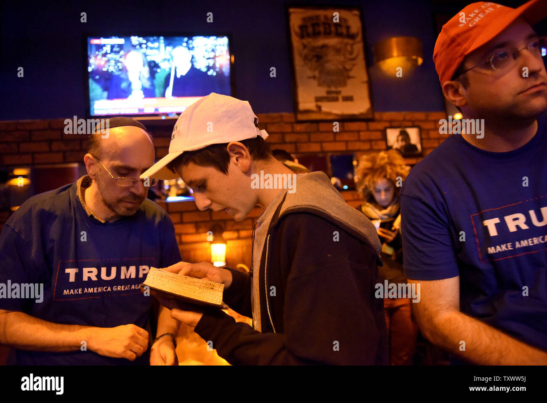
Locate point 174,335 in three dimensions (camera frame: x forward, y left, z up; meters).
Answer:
(1.55, 0.43, -0.58)

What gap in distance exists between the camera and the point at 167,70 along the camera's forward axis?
330cm

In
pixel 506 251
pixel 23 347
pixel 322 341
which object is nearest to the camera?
pixel 322 341

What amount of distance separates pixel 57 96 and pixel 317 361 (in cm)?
356

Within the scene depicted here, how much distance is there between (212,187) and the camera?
3.81 ft

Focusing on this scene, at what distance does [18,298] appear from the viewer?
139cm

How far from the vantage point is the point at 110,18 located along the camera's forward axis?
3.44 m

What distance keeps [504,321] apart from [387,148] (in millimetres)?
2953

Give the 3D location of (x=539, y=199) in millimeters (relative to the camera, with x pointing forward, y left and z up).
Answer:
(1100, -823, 5)

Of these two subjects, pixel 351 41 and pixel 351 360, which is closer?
pixel 351 360

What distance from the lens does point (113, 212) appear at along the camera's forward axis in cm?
159

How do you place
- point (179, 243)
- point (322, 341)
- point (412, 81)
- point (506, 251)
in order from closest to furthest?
point (322, 341) → point (506, 251) → point (179, 243) → point (412, 81)

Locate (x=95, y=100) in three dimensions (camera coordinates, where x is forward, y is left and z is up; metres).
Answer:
(3.19, 1.59, 0.91)

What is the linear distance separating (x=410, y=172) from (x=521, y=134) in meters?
0.36

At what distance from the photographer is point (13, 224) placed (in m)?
1.45

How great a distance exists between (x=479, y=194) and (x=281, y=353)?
2.62ft

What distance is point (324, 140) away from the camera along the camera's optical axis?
3.67 m

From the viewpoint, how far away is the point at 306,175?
107 cm

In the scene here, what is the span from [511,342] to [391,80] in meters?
3.43

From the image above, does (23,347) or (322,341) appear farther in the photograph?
(23,347)

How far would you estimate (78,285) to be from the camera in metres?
1.47

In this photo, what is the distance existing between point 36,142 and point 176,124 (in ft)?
9.07

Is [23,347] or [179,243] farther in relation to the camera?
[179,243]
